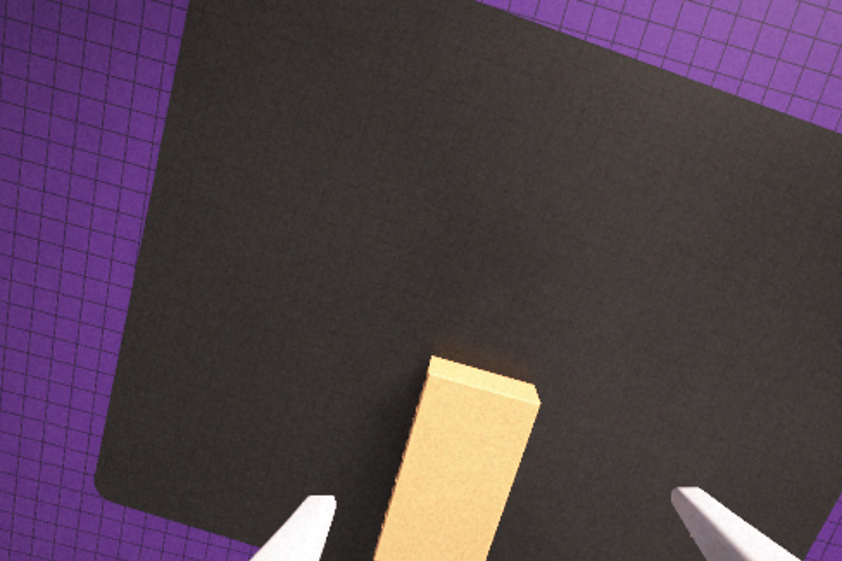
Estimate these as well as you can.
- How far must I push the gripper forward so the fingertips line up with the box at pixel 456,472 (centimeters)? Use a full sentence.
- Looking down the gripper's axis, the fingertips are behind the box by 8.8 centimeters.
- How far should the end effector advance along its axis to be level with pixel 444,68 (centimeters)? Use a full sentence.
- Depth-wise, along the approach, pixel 444,68 lies in front of the fingers by 11.3 centimeters.
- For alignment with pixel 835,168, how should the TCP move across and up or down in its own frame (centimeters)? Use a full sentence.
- The end effector points straight at pixel 835,168 after shifting 14.2 centimeters to the right and 7.8 centimeters up.
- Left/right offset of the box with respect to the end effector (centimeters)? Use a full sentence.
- In the left-right direction, the box is displaced from the claw by 1.0 centimeters to the left.
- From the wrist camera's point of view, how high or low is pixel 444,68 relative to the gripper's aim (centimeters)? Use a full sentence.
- Seen from the wrist camera, pixel 444,68 sits off the gripper axis vertically, at 11.6 centimeters up.
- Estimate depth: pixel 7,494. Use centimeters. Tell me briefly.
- Pixel 7,494 sits 24.7 centimeters from the camera.
